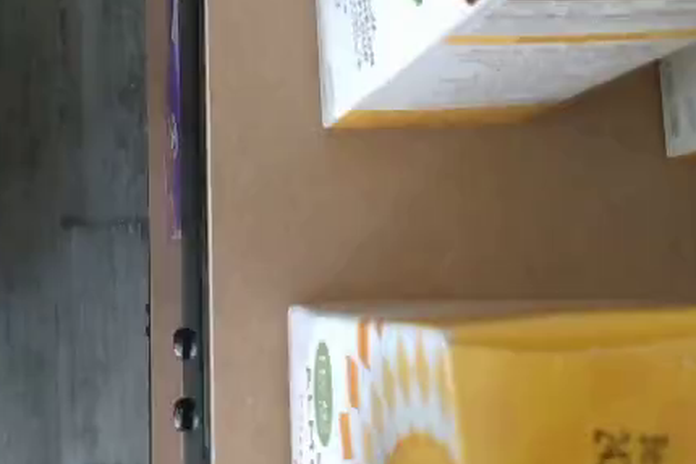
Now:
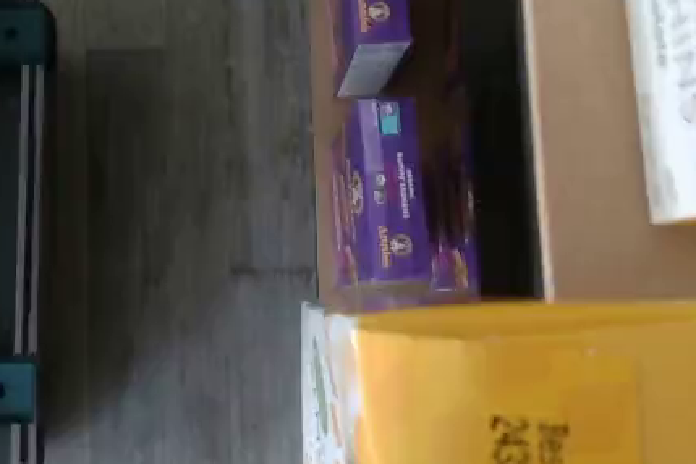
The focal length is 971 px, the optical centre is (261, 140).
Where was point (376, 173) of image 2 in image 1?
hidden
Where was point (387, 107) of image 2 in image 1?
hidden
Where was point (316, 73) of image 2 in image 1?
[150, 16]
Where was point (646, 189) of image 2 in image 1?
[320, 90]
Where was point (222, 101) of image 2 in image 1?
[55, 44]
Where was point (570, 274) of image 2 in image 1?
[233, 182]
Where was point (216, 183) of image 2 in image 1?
[47, 131]
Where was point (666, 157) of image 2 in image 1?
[329, 51]
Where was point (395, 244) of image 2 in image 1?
hidden
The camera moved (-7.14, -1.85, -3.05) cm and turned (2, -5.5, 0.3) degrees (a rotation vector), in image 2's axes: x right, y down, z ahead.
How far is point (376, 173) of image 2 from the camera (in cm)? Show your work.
Match in image 1: hidden, so can't triangulate
Estimated depth ≈ 73.9 cm
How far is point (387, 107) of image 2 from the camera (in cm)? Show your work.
Match in image 1: hidden, so can't triangulate
Estimated depth ≈ 74.9 cm
